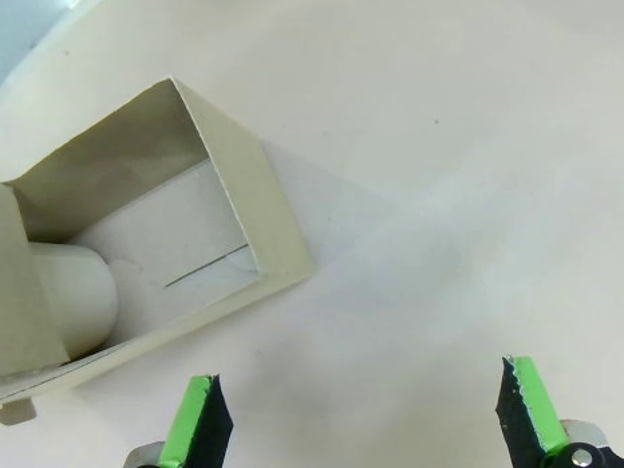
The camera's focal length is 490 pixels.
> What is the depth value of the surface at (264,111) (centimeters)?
about 26.3 cm
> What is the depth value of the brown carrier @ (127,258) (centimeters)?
about 27.2 cm
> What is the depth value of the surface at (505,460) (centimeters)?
about 21.5 cm
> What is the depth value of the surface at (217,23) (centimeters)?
about 27.7 cm
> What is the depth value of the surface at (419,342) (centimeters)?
about 23.1 cm
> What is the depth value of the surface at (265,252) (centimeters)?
about 17.2 cm
